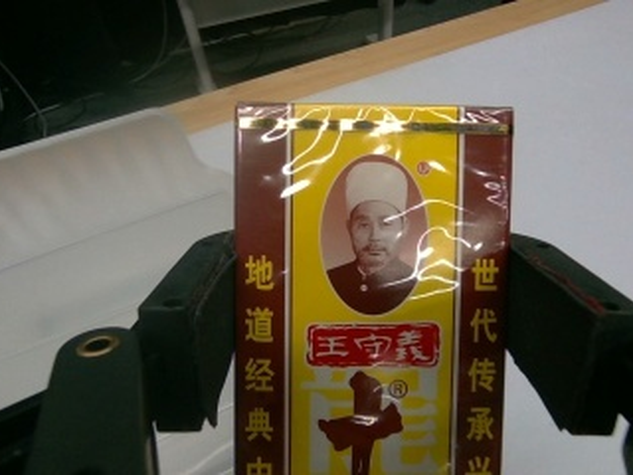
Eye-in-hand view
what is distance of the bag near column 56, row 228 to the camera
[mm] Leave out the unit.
227
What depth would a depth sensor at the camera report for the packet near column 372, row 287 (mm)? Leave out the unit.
85
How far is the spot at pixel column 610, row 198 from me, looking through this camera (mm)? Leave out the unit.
272
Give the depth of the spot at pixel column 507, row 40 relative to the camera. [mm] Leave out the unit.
420
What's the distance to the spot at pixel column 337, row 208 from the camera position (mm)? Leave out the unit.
86
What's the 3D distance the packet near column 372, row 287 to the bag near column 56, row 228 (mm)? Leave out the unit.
205
